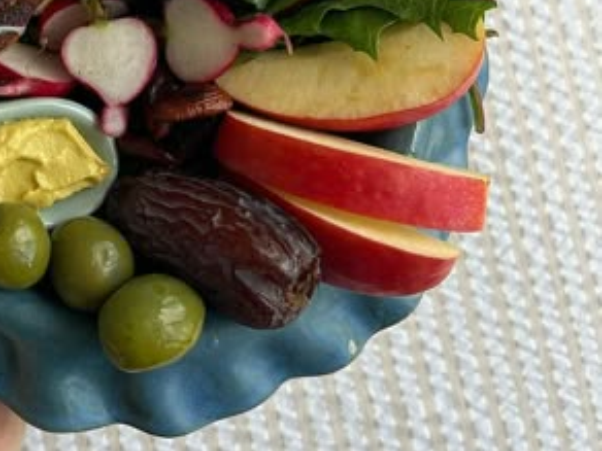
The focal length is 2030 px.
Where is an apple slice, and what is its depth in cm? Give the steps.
Pixel: (351, 174)
Edge pixels: (217, 139), (485, 211)
Size in pixels = √((485 - 217)² + (211 - 139)²) = 278 px
Physical size ≈ 7.3 cm
Distance from the camera = focal length · physical size / size in pixels = 2030 · 7.3 / 278 = 53.3 cm
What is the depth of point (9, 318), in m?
0.532
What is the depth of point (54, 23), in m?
0.569
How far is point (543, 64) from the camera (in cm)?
70.5
